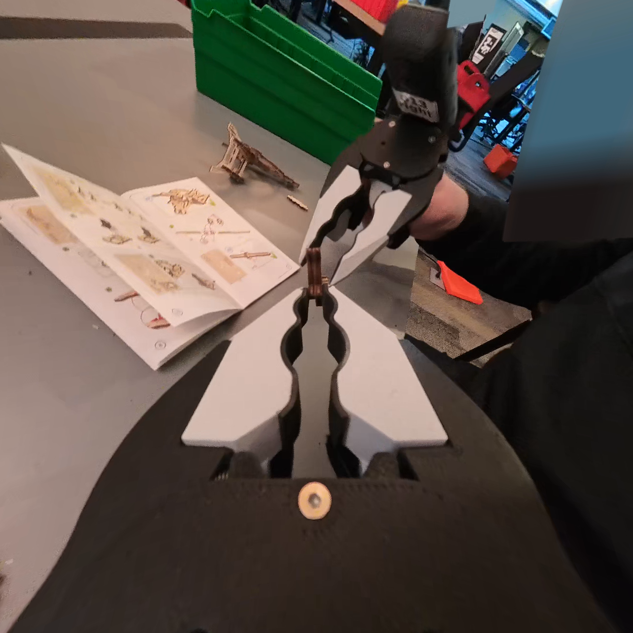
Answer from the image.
Q1. Along the viewing direction, how far away is the open instruction booklet at (147, 253)?
Options: 29 centimetres | 20 centimetres
A1. 20 centimetres

Q2. Checking: how far is the part-built wooden model at (246, 161) from my camera right now?
Options: 57 centimetres | 19 centimetres | 33 centimetres
A2. 33 centimetres

Q3. How far away from the viewer does the grey table at (103, 103) sit?
Options: 15 centimetres | 32 centimetres | 7 centimetres | 4 centimetres
A3. 32 centimetres

Q4. Range to the green bin at (274, 75)?
Options: 81 centimetres | 38 centimetres | 172 centimetres
A4. 38 centimetres

Q5. Report the depth value at the surface at (70, 337).
Options: 18 centimetres | 34 centimetres
A5. 18 centimetres

Q6. Calculate the distance from the open instruction booklet at (147, 253) to the grey table at (103, 103).
Options: 45 centimetres | 76 centimetres | 127 centimetres | 27 centimetres
A6. 27 centimetres

Q7. From this vantage point, how far off is the surface at (599, 593)?
Options: 20 centimetres | 12 centimetres
A7. 12 centimetres

Q8. Which is more close to camera, the surface at (464, 367) or the surface at (400, 179)?
Options: the surface at (400, 179) | the surface at (464, 367)
A8. the surface at (400, 179)

